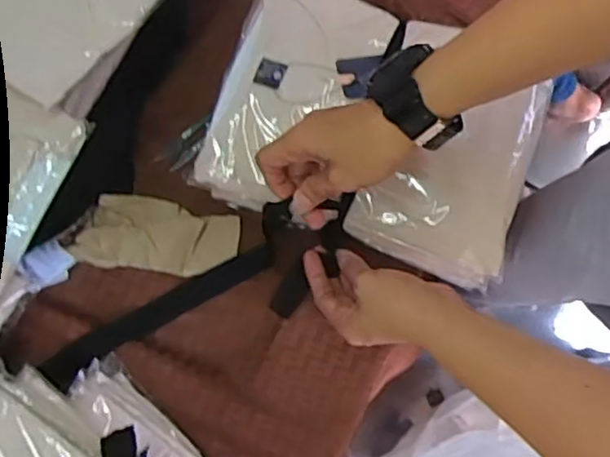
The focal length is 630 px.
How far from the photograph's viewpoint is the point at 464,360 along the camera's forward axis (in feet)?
1.393

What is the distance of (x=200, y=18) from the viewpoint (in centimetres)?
64.4

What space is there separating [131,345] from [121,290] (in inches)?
2.17

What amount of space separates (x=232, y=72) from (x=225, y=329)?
0.234m

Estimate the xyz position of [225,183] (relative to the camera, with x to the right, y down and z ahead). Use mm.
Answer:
(-69, -39, 548)

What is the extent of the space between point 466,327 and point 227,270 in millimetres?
248

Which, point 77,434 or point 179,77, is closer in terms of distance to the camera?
point 77,434

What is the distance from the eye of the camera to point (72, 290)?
0.597m

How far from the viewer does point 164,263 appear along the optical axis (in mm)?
597

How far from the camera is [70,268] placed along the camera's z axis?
1.961 feet

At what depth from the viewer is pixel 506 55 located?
1.217 ft

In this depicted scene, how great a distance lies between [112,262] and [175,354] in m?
0.106

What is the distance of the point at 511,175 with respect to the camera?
0.530 meters

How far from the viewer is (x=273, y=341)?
0.584m

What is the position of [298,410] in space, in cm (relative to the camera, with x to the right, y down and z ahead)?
(-0.6, 16.3, 56.7)

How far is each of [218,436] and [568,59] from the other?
413mm

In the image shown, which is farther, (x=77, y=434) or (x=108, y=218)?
(x=108, y=218)

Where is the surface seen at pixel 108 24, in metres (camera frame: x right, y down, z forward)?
(-0.156, -0.163, 0.505)

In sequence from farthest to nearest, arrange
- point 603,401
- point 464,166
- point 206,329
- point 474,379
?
point 206,329
point 464,166
point 474,379
point 603,401

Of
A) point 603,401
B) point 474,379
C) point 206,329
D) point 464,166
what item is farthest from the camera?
point 206,329

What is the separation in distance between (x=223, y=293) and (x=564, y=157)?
34.96 inches

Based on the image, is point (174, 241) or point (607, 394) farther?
point (174, 241)

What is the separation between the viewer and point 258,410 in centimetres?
56.7
